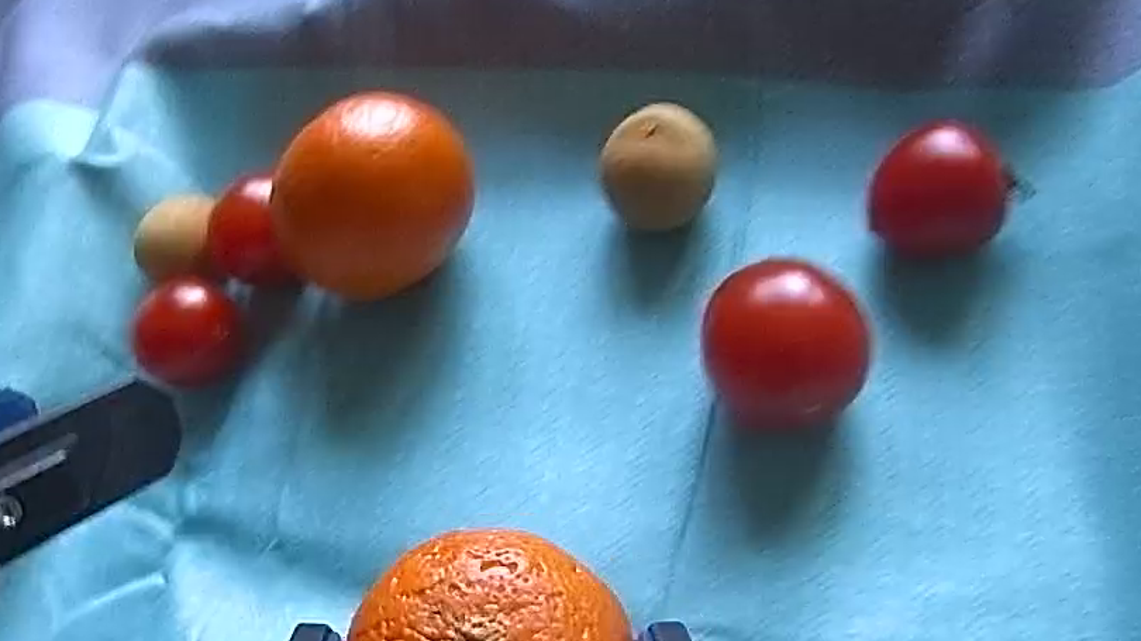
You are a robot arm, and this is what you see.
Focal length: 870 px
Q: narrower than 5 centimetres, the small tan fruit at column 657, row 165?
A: yep
